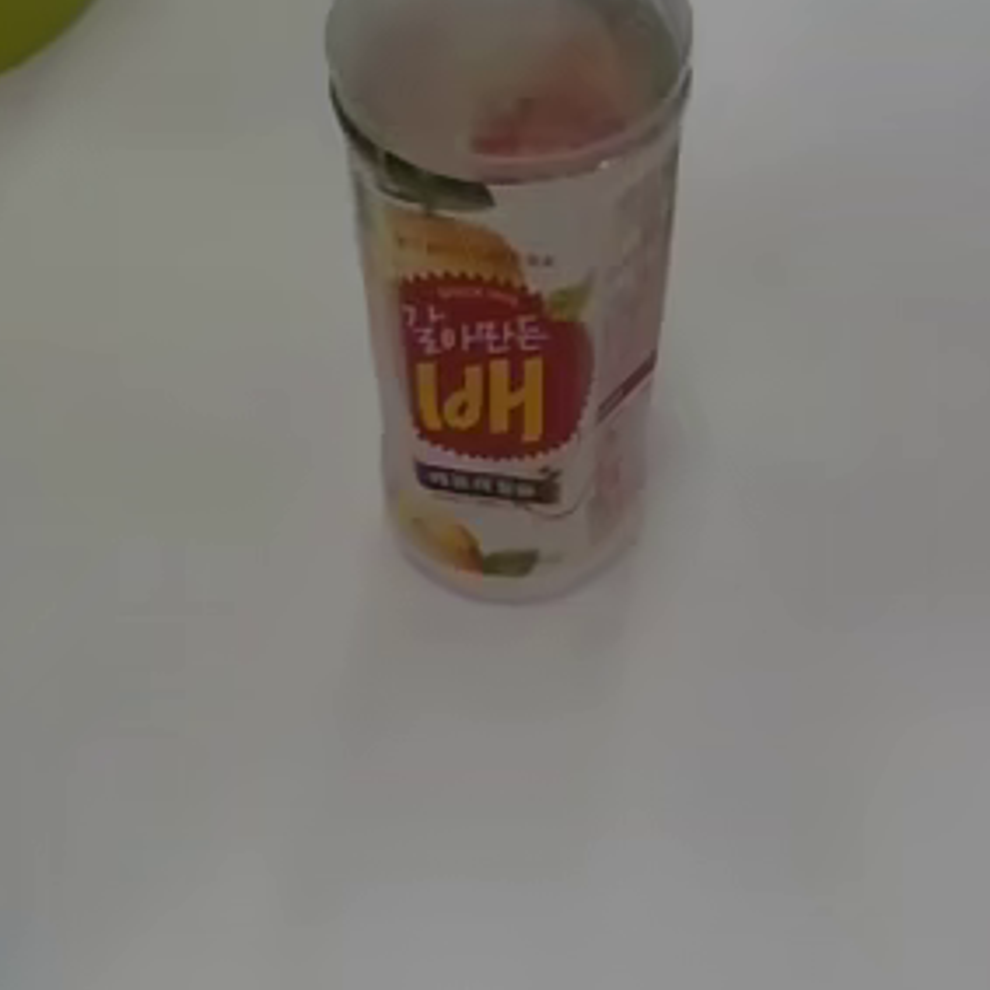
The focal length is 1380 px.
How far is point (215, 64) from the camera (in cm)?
47.9
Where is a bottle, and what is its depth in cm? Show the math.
Location: (508, 68)
Edges: (349, 137), (685, 92)
Size in pixels = √((685 - 349)² + (137 - 92)²) = 339 px
Physical size ≈ 6.1 cm
Distance from the camera = focal length × physical size / size in pixels = 1380 × 6.1 / 339 = 24.8 cm
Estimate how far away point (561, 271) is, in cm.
25.9
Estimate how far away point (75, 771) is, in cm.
33.3
